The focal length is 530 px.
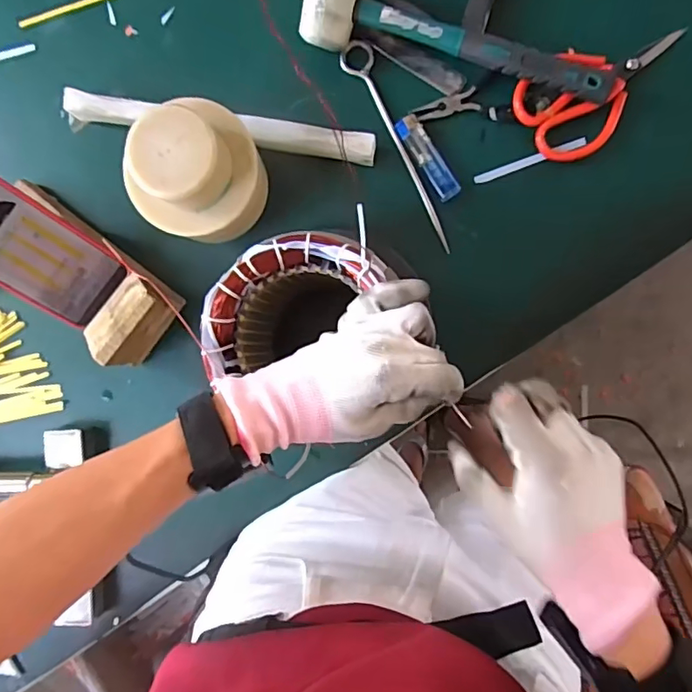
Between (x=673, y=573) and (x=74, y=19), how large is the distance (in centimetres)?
95.2

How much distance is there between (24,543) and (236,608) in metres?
0.162

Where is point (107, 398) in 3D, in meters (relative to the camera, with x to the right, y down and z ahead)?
(-0.248, 0.056, 0.561)

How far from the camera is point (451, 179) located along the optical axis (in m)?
0.510

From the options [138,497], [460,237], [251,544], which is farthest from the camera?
[460,237]

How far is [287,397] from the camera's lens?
1.055 feet

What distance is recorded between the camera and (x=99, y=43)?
555 mm

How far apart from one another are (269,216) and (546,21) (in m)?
0.339

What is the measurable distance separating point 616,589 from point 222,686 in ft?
0.774

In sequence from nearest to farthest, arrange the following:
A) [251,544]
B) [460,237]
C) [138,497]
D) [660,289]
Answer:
1. [138,497]
2. [251,544]
3. [460,237]
4. [660,289]

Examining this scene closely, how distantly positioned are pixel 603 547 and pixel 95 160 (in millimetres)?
567

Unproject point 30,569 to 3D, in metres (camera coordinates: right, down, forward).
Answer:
(-0.160, 0.114, 0.272)

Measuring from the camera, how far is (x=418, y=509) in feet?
1.798

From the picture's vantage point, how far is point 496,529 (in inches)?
12.23

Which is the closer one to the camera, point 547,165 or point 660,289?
point 547,165

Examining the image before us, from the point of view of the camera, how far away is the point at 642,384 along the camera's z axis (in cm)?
119.6

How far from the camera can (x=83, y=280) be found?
516 mm

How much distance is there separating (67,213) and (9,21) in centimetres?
19.8

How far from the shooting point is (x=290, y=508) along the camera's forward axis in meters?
0.496

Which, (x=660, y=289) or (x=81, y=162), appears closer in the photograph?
(x=81, y=162)

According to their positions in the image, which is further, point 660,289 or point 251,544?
point 660,289

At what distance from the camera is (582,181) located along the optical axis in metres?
0.503

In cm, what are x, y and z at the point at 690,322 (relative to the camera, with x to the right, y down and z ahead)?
(78.2, -5.2, 117.4)
